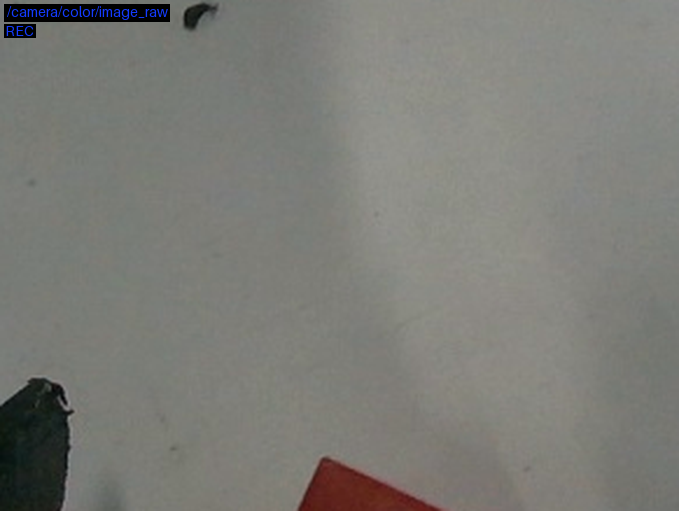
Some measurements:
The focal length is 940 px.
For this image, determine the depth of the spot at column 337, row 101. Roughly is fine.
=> I'd estimate 16 centimetres.
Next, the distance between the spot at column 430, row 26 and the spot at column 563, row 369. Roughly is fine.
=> About 6 centimetres apart.
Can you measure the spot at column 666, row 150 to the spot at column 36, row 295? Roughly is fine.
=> Estimated: 11 centimetres.
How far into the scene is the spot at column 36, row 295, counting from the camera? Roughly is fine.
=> The depth is 15 centimetres.
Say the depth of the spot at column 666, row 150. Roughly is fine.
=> Depth: 15 centimetres.
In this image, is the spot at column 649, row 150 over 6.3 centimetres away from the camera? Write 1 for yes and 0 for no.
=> 1
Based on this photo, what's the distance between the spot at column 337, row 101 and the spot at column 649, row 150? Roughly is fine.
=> About 5 centimetres apart.
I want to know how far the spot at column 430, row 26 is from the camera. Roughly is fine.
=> Its depth is about 16 centimetres.
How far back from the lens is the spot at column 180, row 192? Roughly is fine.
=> 16 centimetres or so.
